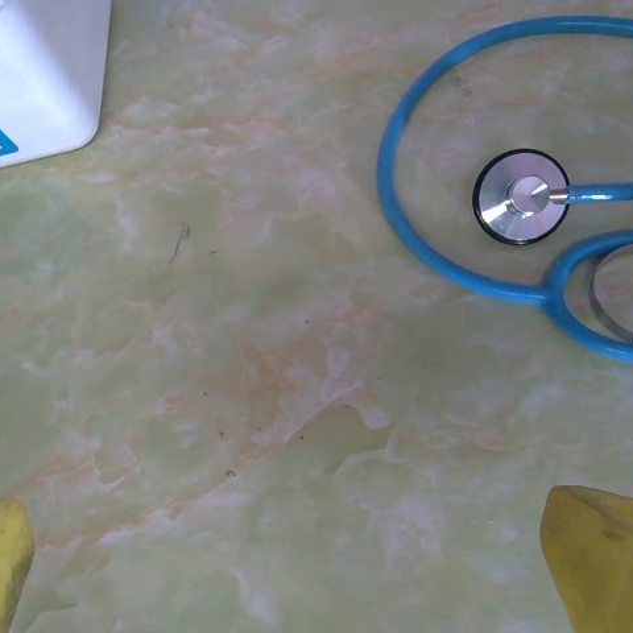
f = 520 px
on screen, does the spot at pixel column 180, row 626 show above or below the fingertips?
The spot at pixel column 180, row 626 appears below the fingertips in the photo.
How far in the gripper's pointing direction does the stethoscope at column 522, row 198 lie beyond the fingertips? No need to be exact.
About 17 centimeters.
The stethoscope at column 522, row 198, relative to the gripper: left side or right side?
My answer: right.
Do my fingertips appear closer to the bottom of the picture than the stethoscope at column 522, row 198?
Yes.
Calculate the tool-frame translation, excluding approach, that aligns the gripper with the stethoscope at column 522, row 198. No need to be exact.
It's 12 centimeters to the right and 2 centimeters up in the gripper's frame.
